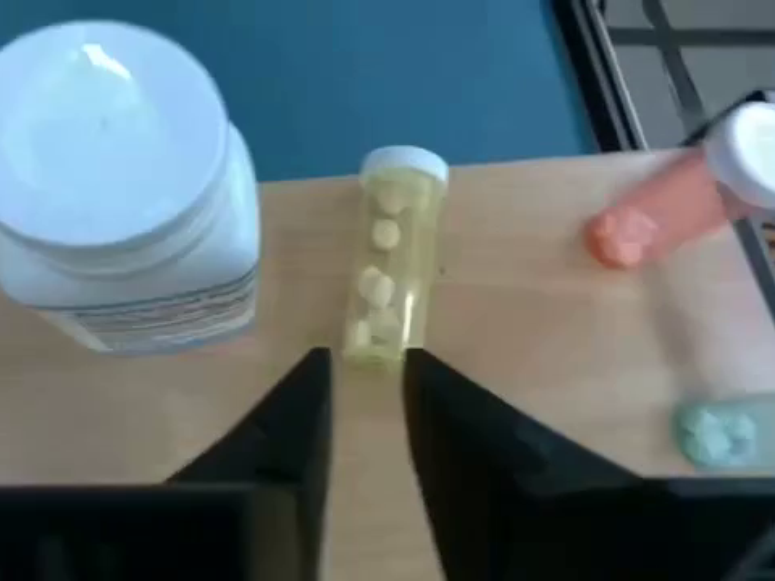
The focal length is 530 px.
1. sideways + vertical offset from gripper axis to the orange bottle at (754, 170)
9.3 cm to the right; 3.8 cm up
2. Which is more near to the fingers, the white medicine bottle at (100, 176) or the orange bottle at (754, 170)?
white medicine bottle
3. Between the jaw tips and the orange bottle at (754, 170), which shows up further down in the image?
the jaw tips
